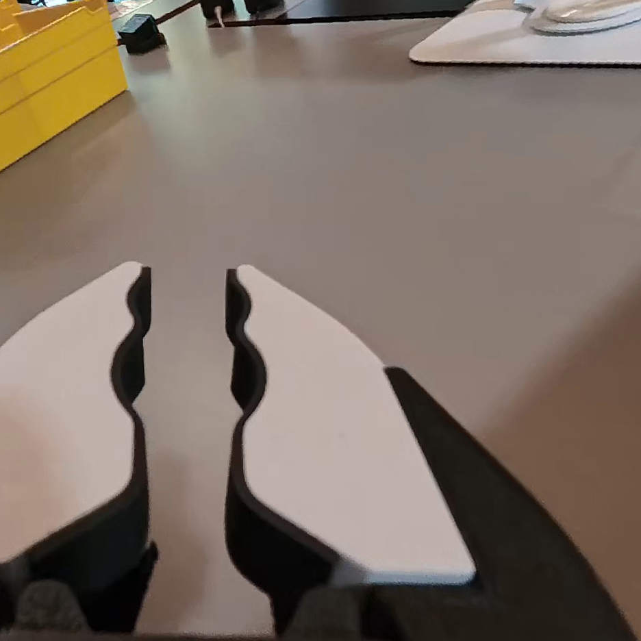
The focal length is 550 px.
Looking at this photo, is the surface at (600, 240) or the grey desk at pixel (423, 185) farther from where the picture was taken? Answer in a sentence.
The grey desk at pixel (423, 185) is the more distant one.

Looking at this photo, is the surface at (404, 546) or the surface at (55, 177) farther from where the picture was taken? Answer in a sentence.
The surface at (55, 177) is the more distant one.

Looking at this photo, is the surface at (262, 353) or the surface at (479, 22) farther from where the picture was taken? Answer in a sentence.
The surface at (479, 22) is the more distant one.

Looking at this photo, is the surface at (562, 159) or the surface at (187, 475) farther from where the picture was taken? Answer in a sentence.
The surface at (562, 159) is the more distant one.

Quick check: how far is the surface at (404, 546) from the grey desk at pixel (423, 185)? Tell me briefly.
About 29.3 cm, straight-line.

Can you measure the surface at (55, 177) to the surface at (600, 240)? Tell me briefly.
Around 42.5 cm, point to point.

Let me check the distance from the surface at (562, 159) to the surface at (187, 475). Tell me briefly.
Just about 26.1 cm.

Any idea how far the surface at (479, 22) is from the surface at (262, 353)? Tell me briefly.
Roughly 50.3 cm.

